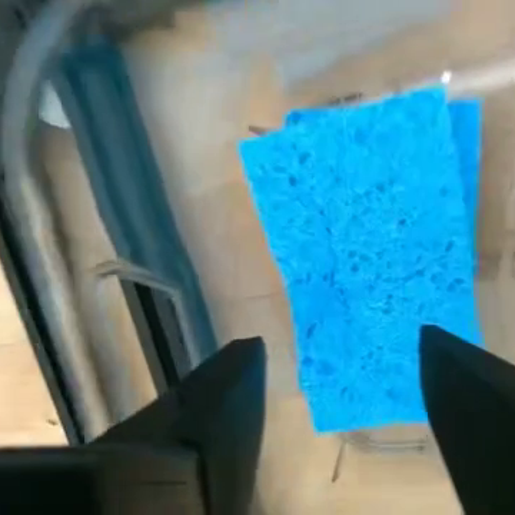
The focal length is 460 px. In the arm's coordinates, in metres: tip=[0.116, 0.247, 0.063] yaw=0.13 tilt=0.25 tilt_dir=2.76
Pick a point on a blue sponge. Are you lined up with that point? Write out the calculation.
Blue sponge: pixel (369, 251)
Going straight down, the gripper lands at: (353, 295)
Gap right in the picture ≈ 0.004 m
Gap up in the picture ≈ 0.015 m
Picture right, in the arm's axes = (cos(yaw), sin(yaw)) = (cos(0.13), sin(0.13)) = (0.992, 0.130)
Picture up, in the arm's axes = (-sin(yaw), cos(yaw)) = (-0.130, 0.992)
Move = gap right · picture right + gap up · picture up = 0.004 · (0.992, 0.130) + 0.015 · (-0.130, 0.992) = (0.002, 0.015) m
Goal = tip + move = (0.116, 0.247) + (0.002, 0.015) = (0.118, 0.262) m
Distance to move = √(0.002² + 0.015²) = 0.015 m
Lined up (within 0.02 m)? 0.015 < 0.02, so yes
